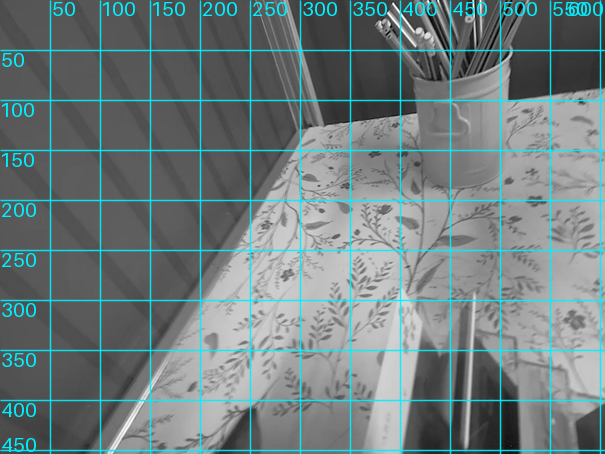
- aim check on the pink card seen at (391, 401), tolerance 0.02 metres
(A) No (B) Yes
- A
